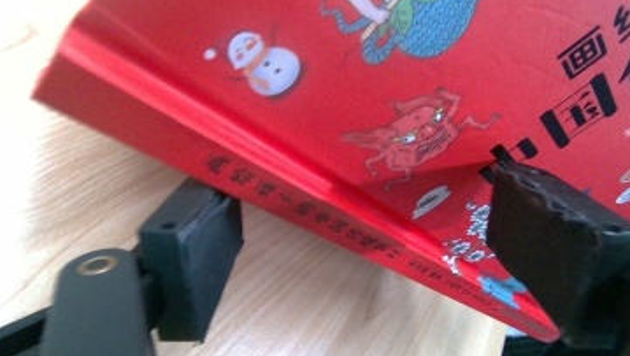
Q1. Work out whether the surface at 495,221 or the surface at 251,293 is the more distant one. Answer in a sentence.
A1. That would be the surface at 251,293.

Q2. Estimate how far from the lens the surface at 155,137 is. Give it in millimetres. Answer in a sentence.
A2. Its depth is about 74 millimetres.

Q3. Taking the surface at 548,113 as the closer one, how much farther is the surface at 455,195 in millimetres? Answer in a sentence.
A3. I'd say 21 millimetres.

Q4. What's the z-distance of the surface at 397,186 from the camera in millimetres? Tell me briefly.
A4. Somewhere near 114 millimetres.

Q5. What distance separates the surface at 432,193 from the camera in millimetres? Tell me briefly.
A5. Maybe 113 millimetres.

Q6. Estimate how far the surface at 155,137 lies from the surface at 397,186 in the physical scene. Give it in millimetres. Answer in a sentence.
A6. They're about 69 millimetres apart.

